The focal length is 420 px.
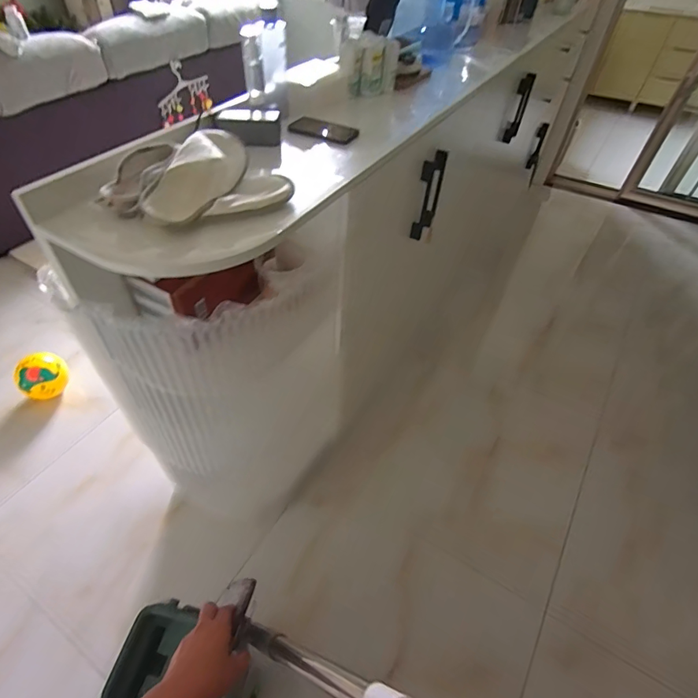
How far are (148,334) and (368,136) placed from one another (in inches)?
32.84

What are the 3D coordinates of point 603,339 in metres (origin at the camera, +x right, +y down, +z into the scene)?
(1.200, -0.037, 2.110)

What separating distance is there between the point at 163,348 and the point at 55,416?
3.740 feet

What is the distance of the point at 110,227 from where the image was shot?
0.682 metres

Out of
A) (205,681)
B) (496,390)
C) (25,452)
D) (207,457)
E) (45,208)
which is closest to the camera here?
(205,681)

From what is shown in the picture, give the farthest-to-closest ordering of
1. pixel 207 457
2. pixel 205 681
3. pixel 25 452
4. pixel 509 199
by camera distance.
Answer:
pixel 509 199, pixel 25 452, pixel 207 457, pixel 205 681

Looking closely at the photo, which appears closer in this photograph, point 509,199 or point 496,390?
point 496,390

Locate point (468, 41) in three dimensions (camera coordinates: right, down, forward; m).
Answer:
(0.371, -0.970, 1.423)

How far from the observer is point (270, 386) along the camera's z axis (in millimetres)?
951

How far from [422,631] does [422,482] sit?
16.26 inches

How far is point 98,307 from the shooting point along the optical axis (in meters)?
0.690

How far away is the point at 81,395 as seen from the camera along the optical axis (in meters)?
1.552

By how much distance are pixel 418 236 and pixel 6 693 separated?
1.562 metres

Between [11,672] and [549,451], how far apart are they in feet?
5.816

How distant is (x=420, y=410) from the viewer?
1.838 metres

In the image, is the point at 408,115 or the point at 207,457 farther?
the point at 408,115

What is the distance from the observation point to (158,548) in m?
1.166

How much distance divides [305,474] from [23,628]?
846mm

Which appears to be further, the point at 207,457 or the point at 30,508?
the point at 30,508

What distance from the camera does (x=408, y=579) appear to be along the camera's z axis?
1.185 meters

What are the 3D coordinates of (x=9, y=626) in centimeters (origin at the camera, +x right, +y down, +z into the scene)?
(-90.6, 73.9, 102.4)

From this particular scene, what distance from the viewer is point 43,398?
146.1 centimetres

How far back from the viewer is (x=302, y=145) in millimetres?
962
